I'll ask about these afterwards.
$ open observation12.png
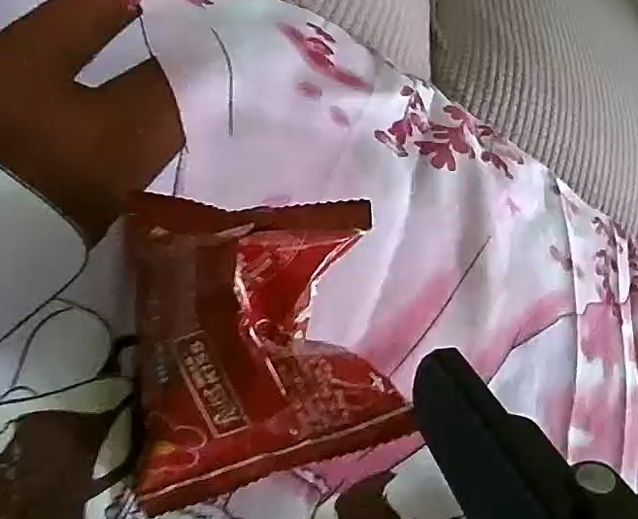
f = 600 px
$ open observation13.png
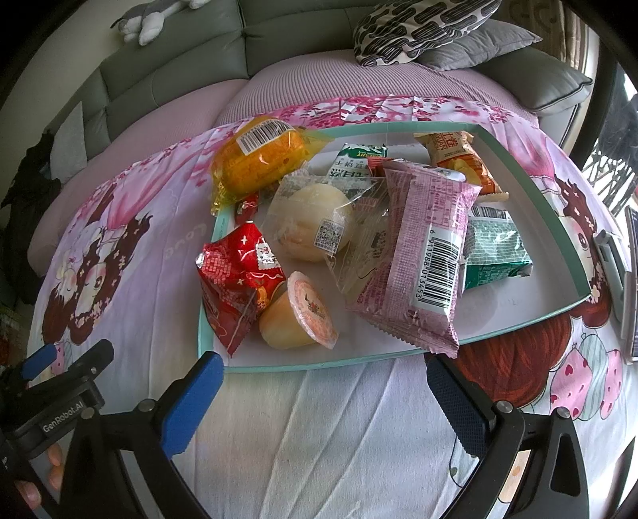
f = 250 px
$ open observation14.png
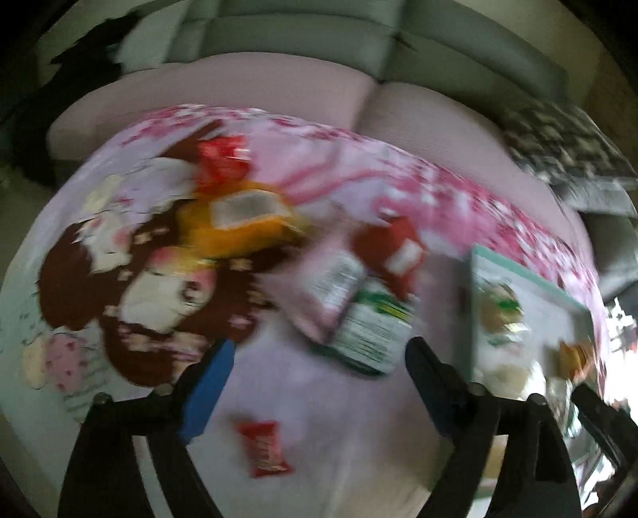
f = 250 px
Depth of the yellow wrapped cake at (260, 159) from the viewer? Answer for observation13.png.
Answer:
0.167m
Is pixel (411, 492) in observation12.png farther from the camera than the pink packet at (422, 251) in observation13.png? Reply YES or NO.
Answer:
YES
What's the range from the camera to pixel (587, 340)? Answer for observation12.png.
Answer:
0.272m
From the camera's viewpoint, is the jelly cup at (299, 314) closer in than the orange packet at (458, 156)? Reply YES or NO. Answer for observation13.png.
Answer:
YES
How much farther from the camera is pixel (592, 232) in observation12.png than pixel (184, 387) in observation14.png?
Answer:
0.265m
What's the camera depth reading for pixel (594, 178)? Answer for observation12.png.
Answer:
0.376m
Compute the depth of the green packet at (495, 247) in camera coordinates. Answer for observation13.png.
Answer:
0.132m
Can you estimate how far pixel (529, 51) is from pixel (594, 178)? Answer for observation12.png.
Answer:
0.109m
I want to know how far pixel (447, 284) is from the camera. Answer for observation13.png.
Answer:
0.103m
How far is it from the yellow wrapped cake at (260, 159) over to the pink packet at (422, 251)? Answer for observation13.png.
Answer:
0.137m
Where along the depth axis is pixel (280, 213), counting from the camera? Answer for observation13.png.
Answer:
0.156m
